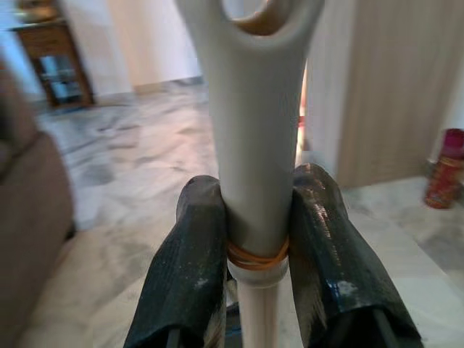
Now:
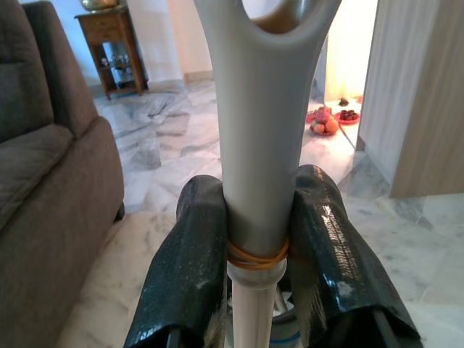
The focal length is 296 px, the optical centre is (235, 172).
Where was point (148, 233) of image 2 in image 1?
[103, 247]
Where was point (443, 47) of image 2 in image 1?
[361, 53]
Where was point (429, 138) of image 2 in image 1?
[361, 134]
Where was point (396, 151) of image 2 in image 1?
[335, 147]
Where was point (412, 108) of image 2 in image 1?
[344, 107]
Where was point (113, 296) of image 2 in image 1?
[69, 316]
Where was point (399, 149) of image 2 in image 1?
[337, 146]
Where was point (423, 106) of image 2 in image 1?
[352, 105]
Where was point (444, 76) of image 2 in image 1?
[366, 78]
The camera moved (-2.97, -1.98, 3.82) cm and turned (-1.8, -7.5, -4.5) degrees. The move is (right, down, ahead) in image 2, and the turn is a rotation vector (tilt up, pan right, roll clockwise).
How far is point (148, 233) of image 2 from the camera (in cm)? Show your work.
Match in image 1: (103, 247)
Lens distortion: small
Corrected for the turn = (103, 247) rotated by (1.8, 7.5, 4.5) degrees = (143, 225)
Disparity in y = 225 - 233 = -8 px, too small to triangulate
Depth by eye: about 109.9 cm
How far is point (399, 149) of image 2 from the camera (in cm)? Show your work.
Match in image 1: (337, 146)
Lens distortion: small
Corrected for the turn = (337, 146) rotated by (1.8, 7.5, 4.5) degrees = (385, 145)
Disparity in x = 385 - 399 = -14 px
Pixels from centre = 385 - 235 = 150 px
Depth = (focal length * move right - pixels from centre * move ahead) / disparity = (296 * (-2.97) - 150 * 3.82) / (-14) = (-879.12 - 573) / (-14) = -1452.12 / (-14) = 103.7 cm
